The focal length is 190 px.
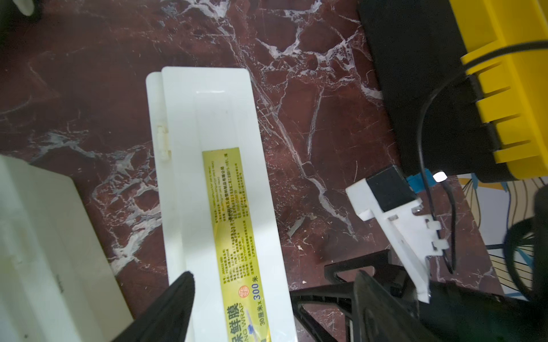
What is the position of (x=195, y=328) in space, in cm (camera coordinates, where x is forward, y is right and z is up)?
(13.2, -5.4, -10.2)

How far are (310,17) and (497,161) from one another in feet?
1.077

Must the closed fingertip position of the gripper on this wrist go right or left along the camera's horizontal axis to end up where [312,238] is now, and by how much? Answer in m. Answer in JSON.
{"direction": "right", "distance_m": 0.054}

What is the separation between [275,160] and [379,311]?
0.210m

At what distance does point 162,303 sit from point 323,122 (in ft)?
0.953

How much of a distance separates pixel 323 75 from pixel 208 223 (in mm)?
290

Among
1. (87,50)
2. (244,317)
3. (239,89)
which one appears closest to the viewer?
(244,317)

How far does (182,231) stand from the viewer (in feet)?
0.463

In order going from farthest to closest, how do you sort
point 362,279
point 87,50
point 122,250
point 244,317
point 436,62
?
1. point 436,62
2. point 87,50
3. point 122,250
4. point 244,317
5. point 362,279

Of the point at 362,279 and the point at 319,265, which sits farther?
the point at 319,265

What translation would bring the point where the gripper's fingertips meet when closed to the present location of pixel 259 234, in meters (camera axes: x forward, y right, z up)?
(0.059, -0.011, 0.002)

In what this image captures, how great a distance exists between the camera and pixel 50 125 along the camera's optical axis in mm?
201

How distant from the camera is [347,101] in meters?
0.329

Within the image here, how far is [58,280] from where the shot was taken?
117mm

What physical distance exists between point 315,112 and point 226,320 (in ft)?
0.891

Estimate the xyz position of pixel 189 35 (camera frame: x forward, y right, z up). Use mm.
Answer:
(264, -115, 175)

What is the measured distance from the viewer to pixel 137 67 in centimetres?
23.7

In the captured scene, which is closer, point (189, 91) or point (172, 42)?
point (189, 91)

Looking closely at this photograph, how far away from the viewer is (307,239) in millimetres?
265

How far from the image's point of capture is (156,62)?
245 millimetres

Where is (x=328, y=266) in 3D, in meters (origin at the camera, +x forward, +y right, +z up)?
(0.241, 0.070, -0.113)

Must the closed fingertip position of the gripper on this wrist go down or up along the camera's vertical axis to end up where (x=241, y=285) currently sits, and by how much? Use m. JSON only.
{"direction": "down", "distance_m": 0.031}

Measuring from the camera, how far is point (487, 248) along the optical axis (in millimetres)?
395

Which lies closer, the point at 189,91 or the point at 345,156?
the point at 189,91

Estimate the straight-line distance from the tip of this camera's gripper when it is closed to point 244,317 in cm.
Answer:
7.3

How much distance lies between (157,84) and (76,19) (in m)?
0.184

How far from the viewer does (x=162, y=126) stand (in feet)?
0.512
